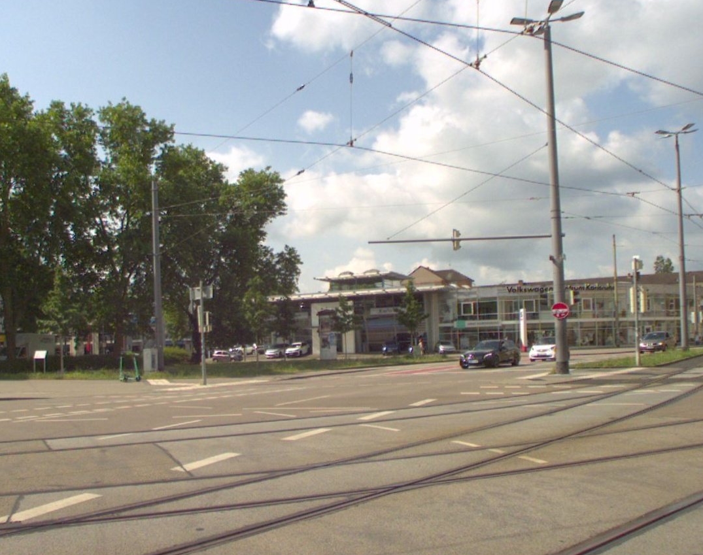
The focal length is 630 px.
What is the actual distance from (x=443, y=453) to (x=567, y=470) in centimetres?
163

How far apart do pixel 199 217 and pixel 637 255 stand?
2778 centimetres

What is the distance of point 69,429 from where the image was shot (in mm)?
11311

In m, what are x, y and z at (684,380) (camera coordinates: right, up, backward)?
(10.09, -3.26, -21.69)

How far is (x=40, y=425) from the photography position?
39.3 ft

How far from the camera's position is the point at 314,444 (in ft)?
30.7

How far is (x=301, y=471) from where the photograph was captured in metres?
7.28

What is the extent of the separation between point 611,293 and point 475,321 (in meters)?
16.1

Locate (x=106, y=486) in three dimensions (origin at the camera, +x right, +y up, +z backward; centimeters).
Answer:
(-272, -227, -650)

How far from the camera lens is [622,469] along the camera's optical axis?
24.4 ft

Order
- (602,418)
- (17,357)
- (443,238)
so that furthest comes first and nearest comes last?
1. (17,357)
2. (443,238)
3. (602,418)

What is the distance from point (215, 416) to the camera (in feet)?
43.4

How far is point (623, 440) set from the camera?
9.57 m

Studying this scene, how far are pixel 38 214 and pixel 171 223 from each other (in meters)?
9.89

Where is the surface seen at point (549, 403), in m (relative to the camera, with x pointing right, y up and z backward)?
(4.35, -2.88, -15.26)

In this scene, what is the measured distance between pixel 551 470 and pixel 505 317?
2750 inches

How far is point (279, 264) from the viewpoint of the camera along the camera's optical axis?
54.5 meters

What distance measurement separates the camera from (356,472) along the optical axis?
724 centimetres

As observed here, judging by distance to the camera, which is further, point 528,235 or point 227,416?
point 528,235

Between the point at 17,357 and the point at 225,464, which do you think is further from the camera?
the point at 17,357

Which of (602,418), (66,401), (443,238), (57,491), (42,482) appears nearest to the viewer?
(57,491)

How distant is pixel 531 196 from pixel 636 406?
10004 millimetres

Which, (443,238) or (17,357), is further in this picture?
(17,357)
